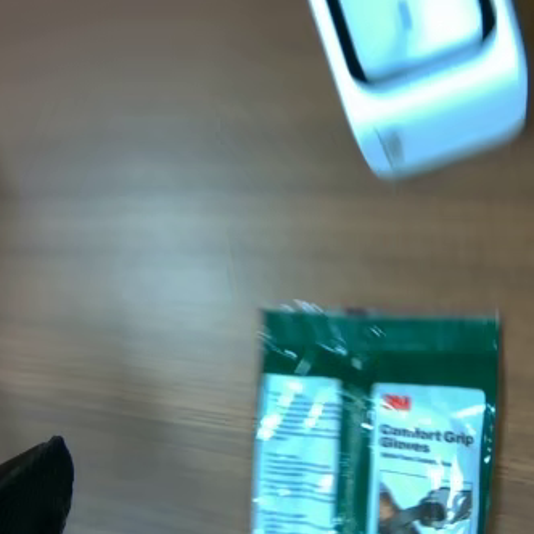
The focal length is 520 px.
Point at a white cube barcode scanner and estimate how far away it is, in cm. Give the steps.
Location: (422, 45)
Endpoints: (338, 88), (519, 37)
Apparent size = √((519 − 338)² + (88 − 37)²) = 188 px
True size ≈ 8.8 cm
Distance = focal length × true size ÷ apparent size = 520 × 8.8 ÷ 188 = 24.3 cm
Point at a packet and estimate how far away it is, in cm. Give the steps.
Location: (380, 383)
Endpoints: (256, 438), (492, 447)
Apparent size = √((492 − 256)² + (447 − 438)²) = 236 px
True size ≈ 13.7 cm
Distance = focal length × true size ÷ apparent size = 520 × 13.7 ÷ 236 = 30.2 cm
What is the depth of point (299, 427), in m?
0.306
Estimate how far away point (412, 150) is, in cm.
28.8
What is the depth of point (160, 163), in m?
0.366
